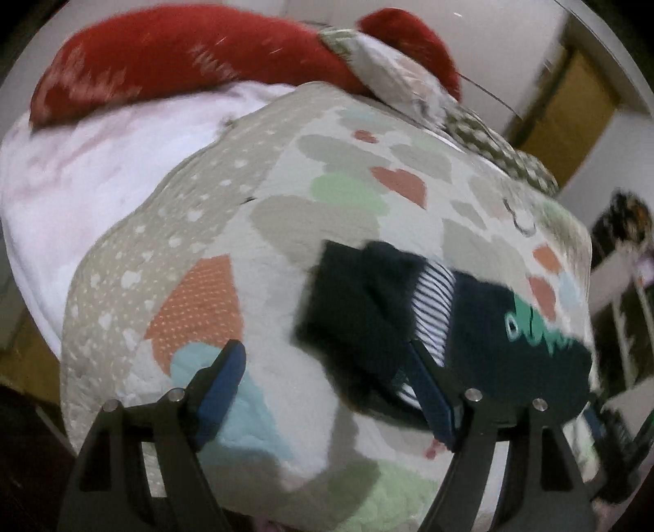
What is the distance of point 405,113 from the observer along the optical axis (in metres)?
0.541

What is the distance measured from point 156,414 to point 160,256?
0.501 feet

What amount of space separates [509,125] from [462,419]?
9.655 ft

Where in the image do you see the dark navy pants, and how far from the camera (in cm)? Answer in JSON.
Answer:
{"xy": [368, 310], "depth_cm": 15.2}

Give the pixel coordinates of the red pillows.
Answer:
(184, 61)

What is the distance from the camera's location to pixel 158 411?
59 millimetres

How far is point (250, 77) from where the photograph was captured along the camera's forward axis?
1.393ft

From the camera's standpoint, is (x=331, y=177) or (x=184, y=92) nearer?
(x=331, y=177)

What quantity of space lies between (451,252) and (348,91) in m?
0.549

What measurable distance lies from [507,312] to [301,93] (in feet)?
1.773

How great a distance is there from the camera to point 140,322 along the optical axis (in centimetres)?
13.6

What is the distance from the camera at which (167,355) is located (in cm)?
13.5

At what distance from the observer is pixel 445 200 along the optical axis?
0.347m

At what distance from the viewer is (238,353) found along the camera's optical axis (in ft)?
0.351

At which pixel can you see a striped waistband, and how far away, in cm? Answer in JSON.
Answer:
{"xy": [433, 310], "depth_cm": 18.5}

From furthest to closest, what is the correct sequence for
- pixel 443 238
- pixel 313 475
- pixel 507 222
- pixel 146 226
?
1. pixel 507 222
2. pixel 443 238
3. pixel 146 226
4. pixel 313 475

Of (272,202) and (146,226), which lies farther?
(272,202)

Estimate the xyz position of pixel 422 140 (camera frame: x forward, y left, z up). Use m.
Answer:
(0.451, -0.208, 0.287)

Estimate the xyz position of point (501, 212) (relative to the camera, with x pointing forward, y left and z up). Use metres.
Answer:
(0.395, -0.348, 0.124)

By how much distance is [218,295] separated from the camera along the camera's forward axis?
0.565 ft
